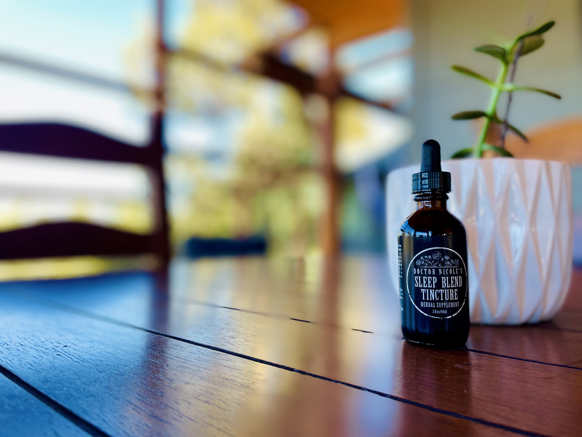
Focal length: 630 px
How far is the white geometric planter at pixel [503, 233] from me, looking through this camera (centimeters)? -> 42.1 centimeters
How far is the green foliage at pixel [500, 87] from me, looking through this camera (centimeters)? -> 43.2 centimeters
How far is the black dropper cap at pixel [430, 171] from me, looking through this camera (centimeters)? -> 36.4 centimeters
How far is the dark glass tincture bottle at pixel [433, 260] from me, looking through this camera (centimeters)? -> 35.8 centimeters
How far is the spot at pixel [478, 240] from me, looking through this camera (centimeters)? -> 42.3 centimeters
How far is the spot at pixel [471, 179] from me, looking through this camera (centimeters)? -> 42.4 centimeters
